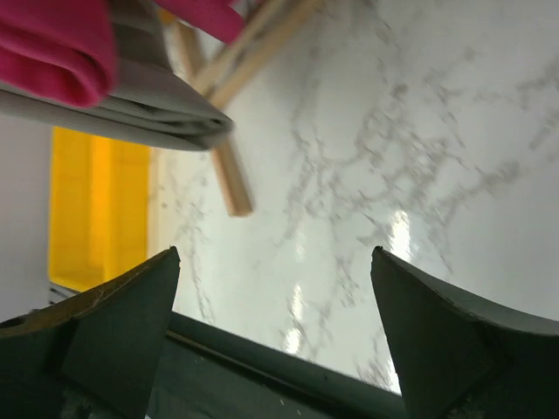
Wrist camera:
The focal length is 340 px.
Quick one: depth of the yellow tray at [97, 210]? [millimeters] About 624 mm.
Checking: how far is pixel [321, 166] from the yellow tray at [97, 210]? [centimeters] The distance is about 49.2 cm.
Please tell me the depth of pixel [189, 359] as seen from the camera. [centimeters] Its depth is about 41.8 cm.
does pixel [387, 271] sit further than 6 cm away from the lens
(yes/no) Yes.
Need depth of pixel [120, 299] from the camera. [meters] 0.096 m.
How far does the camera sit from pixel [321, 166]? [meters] The camera is 0.303 m from pixel [321, 166].
